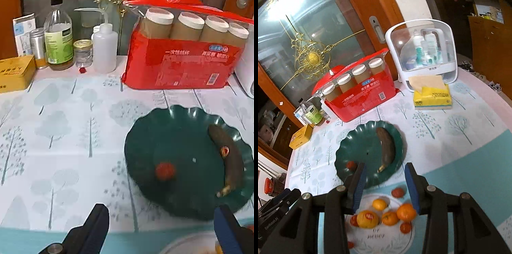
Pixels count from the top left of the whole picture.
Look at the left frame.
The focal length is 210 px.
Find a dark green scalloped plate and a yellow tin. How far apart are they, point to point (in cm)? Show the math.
Dark green scalloped plate: at (187, 136), depth ≈ 40.8 cm
Yellow tin: at (2, 76), depth ≈ 38.0 cm
Gap across the image ≈ 46.6 cm
Depth gap = 40.8 − 38.0 = 2.8 cm
Distance = √(gap across the image² + depth gap²) = √(46.6² + 2.8²) = 46.7 cm
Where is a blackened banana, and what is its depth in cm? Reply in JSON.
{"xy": [230, 156], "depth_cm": 36.1}
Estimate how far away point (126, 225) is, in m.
0.290
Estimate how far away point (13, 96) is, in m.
0.407
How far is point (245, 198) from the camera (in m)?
0.325
